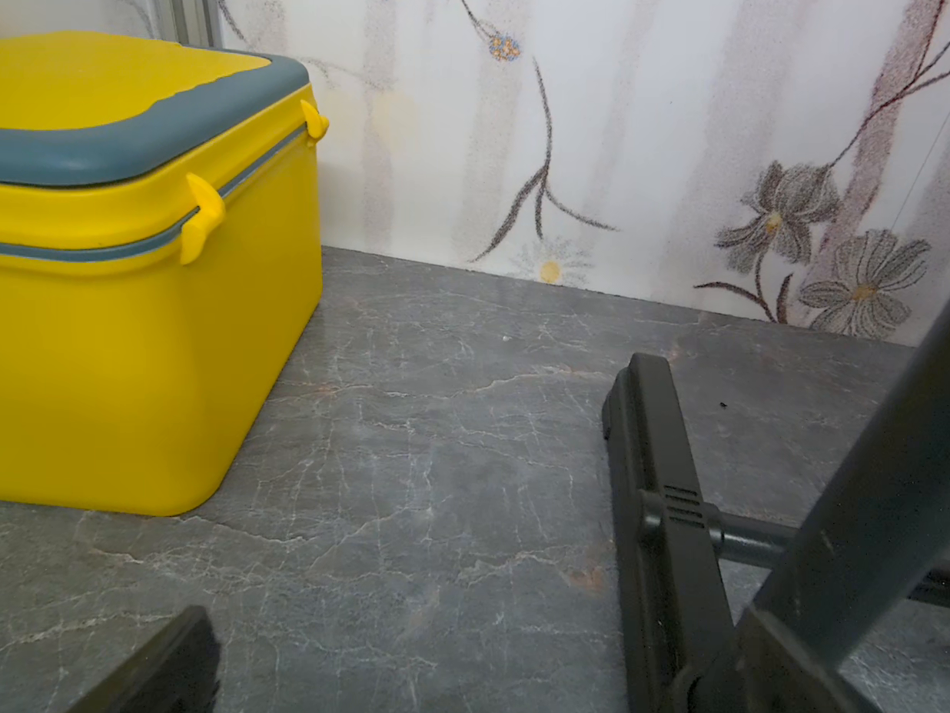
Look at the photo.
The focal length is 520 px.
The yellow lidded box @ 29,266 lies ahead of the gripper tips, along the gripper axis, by 3.4 inches.
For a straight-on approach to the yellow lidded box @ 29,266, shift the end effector 5.4 inches left and 1.4 inches up.
